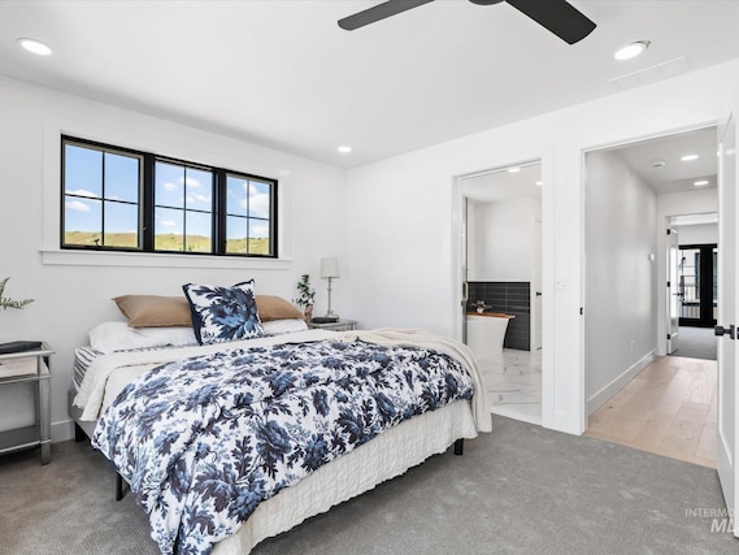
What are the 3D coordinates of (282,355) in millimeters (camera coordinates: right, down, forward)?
(-456, 408, 2238)

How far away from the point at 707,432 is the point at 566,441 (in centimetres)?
115

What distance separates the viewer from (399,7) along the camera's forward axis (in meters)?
1.72

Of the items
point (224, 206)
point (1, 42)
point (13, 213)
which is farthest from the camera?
point (224, 206)

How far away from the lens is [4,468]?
258 centimetres

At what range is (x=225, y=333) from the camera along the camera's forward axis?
10.1 ft

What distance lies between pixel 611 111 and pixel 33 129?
413 cm

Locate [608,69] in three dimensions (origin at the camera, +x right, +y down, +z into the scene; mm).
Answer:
(1536, -1336, 2780)

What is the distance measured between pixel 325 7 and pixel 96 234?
2.48m

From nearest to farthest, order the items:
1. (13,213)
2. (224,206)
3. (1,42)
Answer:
1. (1,42)
2. (13,213)
3. (224,206)

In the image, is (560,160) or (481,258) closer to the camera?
(560,160)

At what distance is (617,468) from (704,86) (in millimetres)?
2483

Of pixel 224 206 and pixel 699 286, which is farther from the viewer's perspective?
pixel 699 286

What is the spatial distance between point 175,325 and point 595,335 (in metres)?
3.51

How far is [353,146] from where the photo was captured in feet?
14.2

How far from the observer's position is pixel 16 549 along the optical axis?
5.97 feet

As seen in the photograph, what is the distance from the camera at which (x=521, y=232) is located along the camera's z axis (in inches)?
270

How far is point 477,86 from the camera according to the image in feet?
9.93

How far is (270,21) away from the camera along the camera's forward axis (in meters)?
2.26

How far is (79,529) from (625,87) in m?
4.14

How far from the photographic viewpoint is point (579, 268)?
3273 millimetres

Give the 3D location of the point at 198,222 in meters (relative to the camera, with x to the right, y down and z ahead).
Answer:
(-1.59, -0.50, 3.94)

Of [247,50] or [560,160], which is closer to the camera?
[247,50]
